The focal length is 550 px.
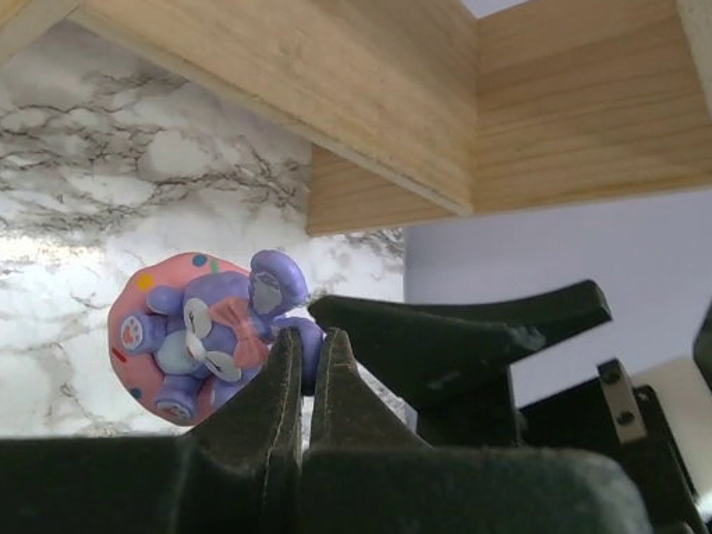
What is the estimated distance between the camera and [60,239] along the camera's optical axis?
0.42 m

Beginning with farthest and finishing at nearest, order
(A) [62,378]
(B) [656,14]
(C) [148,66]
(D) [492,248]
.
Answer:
(D) [492,248]
(C) [148,66]
(B) [656,14]
(A) [62,378]

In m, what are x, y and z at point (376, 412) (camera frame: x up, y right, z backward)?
(-0.024, 0.003, -0.090)

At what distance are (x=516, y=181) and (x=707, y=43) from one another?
10.24 inches

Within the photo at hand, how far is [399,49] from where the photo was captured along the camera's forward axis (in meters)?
0.43

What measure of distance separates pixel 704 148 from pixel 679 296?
288 millimetres

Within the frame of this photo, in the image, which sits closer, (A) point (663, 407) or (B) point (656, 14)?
(A) point (663, 407)

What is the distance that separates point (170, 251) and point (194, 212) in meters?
0.05

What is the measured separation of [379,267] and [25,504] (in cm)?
73.3

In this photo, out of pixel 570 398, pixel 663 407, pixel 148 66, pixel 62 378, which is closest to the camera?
pixel 663 407

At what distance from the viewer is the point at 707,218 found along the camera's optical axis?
626mm

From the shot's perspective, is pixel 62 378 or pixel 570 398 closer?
pixel 570 398

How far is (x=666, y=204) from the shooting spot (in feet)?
2.14

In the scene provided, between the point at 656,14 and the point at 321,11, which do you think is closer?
the point at 321,11

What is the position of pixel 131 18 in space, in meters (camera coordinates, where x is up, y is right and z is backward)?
(0.114, -0.103, -0.248)

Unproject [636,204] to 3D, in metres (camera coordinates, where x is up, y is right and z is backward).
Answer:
(0.076, 0.341, -0.673)

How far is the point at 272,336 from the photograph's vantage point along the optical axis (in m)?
0.16

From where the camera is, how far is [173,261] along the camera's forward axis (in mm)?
197

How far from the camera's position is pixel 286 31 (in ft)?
1.08

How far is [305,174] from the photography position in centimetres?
65.3

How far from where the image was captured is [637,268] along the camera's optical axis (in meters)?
0.67

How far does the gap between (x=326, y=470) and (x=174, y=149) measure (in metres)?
0.52

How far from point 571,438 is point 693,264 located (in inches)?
20.92
